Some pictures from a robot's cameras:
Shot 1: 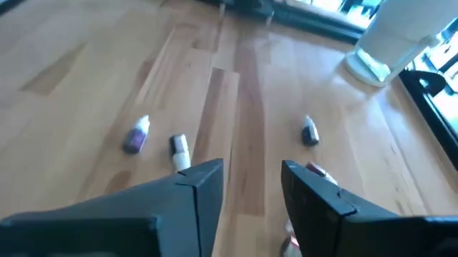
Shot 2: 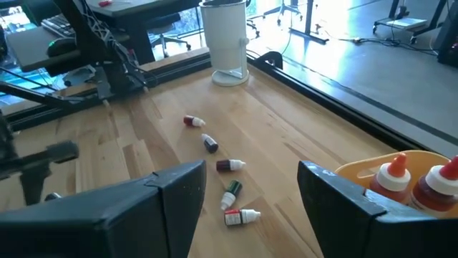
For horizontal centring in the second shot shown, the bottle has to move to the left.
